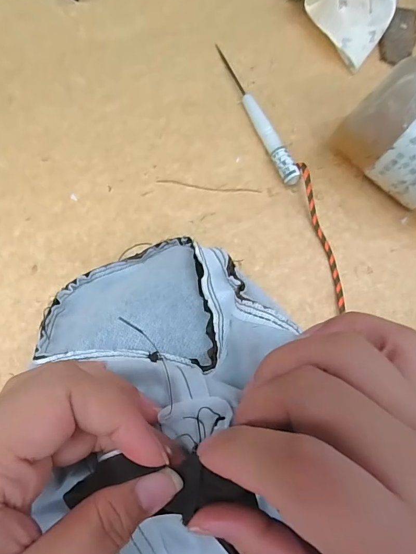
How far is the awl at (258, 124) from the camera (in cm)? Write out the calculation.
Edge pixels: (217, 45), (294, 185)
Actual size ≈ 12.5 cm
Size in the image = √((294 − 217)² + (185 − 45)²) = 160 px
Focal length ≈ 370 px
Distance from the camera = focal length × actual size / size in the image = 370 × 12.5 / 160 = 28.9 cm
